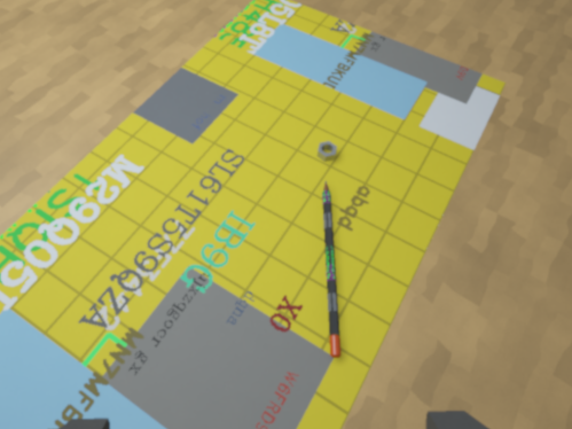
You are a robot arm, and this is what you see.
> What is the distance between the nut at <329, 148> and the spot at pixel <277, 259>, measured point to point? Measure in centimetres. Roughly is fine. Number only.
12
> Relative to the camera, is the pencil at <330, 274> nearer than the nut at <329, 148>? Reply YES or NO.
YES
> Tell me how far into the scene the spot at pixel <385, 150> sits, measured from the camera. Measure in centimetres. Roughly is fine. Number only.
42
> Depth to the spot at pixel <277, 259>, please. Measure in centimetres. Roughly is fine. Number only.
36
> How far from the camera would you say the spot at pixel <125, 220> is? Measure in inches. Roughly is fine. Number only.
15
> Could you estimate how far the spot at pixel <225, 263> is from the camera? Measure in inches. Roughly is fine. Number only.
14
